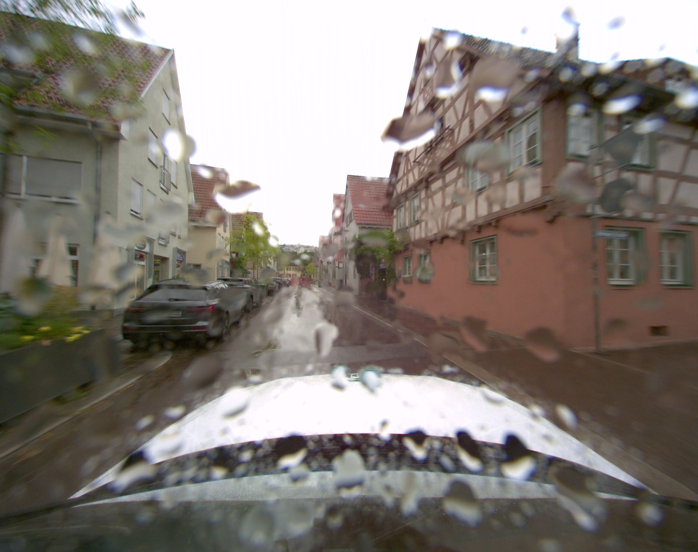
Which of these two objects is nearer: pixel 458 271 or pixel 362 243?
pixel 458 271

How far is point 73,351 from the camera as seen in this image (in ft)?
11.0

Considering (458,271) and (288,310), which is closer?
(458,271)

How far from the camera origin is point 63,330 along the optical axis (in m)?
3.25

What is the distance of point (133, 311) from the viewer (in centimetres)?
508

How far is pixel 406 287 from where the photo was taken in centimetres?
1257

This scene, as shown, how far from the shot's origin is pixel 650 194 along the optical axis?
19.7 feet

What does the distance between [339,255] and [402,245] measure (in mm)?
22151

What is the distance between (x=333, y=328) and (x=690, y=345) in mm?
7944

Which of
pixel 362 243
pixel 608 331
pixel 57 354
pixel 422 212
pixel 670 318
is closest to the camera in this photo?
pixel 57 354

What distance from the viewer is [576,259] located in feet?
17.6

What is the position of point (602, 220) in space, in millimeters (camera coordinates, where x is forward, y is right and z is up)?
(5531, 5263, 1124)

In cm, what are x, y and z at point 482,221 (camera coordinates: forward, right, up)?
(731, 361, 147)

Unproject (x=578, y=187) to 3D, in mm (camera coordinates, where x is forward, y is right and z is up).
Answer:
(5548, 4768, 1829)

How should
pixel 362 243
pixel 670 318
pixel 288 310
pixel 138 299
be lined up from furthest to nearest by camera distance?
pixel 362 243 → pixel 288 310 → pixel 670 318 → pixel 138 299

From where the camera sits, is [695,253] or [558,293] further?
[695,253]

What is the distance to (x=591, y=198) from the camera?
16.2ft

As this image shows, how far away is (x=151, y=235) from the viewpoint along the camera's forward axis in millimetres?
12047

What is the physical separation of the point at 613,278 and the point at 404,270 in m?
7.88

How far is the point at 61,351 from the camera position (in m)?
3.19

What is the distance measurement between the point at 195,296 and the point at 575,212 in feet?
26.2

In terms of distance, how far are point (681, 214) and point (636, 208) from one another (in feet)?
5.05

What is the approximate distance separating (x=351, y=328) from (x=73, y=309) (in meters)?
5.59
